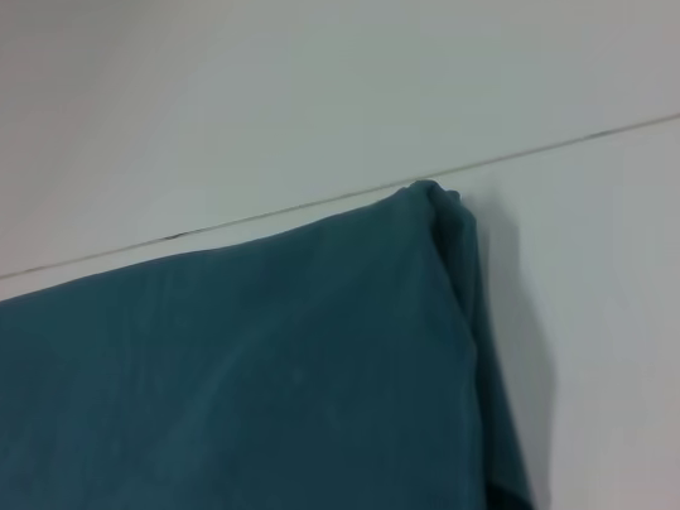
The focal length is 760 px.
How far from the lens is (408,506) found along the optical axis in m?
0.287

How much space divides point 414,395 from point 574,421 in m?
0.064

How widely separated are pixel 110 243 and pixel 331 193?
15.6 cm

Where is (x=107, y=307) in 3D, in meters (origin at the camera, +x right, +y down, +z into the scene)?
(-0.134, 0.030, 0.445)

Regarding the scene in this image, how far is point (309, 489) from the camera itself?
30.9 centimetres

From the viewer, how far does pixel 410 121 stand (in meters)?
0.442

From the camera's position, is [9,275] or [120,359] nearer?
[120,359]

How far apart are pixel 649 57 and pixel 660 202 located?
0.102m

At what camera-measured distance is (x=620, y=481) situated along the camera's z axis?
266 millimetres

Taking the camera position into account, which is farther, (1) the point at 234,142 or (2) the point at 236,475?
(1) the point at 234,142

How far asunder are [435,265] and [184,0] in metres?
0.458

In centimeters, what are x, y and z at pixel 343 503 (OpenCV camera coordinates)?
(0.1, 9.7, 30.0)

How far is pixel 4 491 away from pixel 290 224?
0.199 m

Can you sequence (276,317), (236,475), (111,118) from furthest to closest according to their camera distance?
(111,118), (276,317), (236,475)

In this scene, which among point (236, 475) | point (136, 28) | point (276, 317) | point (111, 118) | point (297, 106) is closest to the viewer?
point (236, 475)

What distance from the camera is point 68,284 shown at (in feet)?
1.564

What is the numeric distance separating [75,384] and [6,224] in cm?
20.1

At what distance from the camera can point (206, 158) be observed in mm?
508

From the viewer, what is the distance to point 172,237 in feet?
1.531

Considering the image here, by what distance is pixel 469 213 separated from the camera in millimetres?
362

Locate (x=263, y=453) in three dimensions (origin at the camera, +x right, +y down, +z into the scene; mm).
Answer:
(-33, 85, 330)

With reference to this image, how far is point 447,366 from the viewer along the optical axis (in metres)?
0.316
